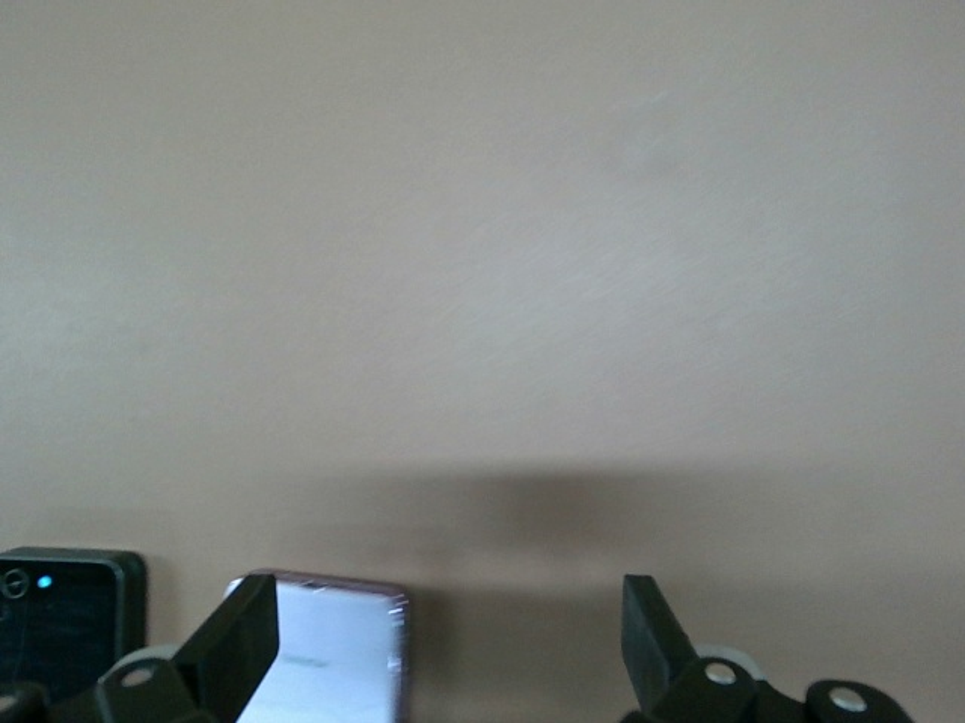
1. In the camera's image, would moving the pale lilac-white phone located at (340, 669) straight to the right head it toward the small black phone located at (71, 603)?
no
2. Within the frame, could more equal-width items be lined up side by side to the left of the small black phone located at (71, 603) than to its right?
no
